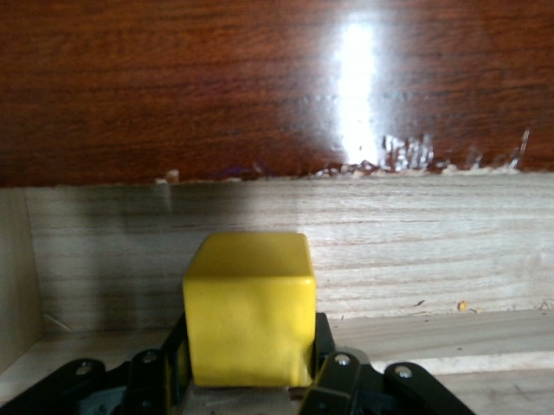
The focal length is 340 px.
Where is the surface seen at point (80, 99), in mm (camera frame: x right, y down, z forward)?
(-48, -26, 80)

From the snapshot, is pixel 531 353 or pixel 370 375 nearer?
pixel 370 375

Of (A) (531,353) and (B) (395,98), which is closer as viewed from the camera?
(B) (395,98)

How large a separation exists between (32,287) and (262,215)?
123 millimetres

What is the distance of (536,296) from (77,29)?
0.249m

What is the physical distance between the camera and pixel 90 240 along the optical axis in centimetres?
17.2

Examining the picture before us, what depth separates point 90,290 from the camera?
0.176m

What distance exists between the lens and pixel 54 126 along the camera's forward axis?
0.080 metres

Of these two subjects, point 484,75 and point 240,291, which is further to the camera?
point 240,291

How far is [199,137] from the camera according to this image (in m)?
0.082

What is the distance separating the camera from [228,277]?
0.122m

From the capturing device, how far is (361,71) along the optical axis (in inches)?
3.27

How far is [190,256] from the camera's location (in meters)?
0.177

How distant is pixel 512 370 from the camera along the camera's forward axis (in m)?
0.157

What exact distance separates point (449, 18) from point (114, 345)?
193 mm

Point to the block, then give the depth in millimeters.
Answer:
(249, 307), 123 millimeters

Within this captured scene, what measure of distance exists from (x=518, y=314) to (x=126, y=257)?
0.726ft

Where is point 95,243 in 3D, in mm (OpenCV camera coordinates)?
(-95, 18, 172)
